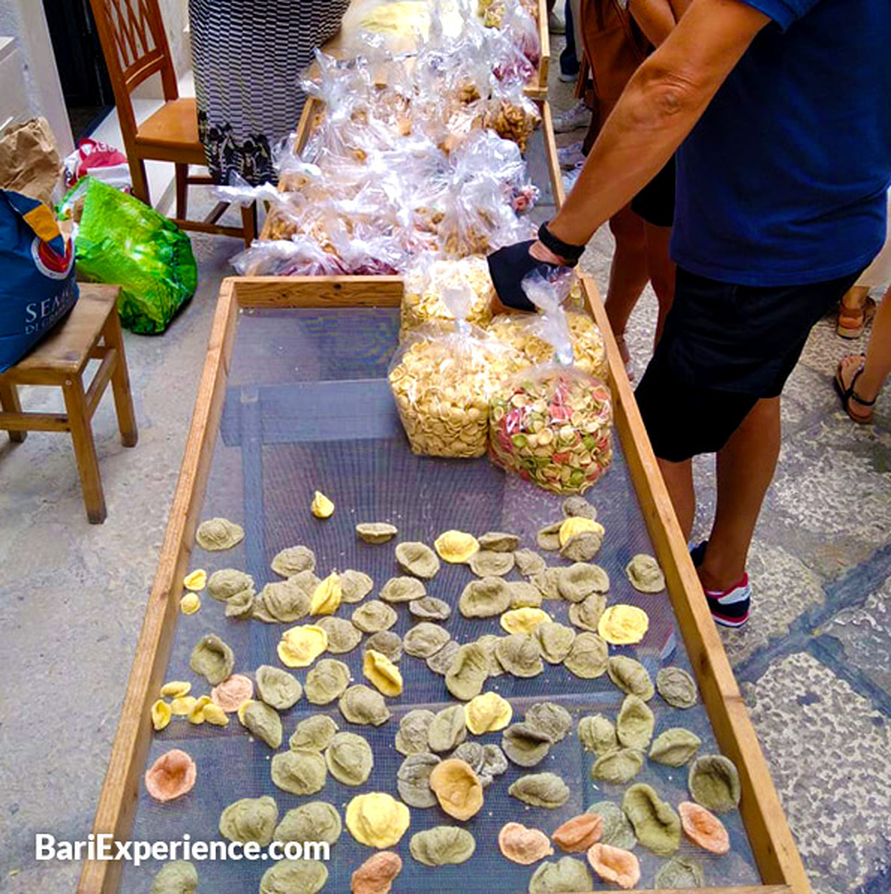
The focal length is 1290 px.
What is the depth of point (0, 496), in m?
2.509
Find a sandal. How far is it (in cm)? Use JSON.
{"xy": [851, 391], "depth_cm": 281.5}
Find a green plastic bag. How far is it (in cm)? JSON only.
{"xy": [134, 255], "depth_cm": 291.2}
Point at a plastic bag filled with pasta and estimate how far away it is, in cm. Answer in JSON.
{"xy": [553, 411], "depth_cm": 176.5}
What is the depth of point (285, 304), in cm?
204.9
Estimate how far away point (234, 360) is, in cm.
195.0
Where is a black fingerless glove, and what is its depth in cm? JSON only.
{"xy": [514, 273], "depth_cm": 185.0}
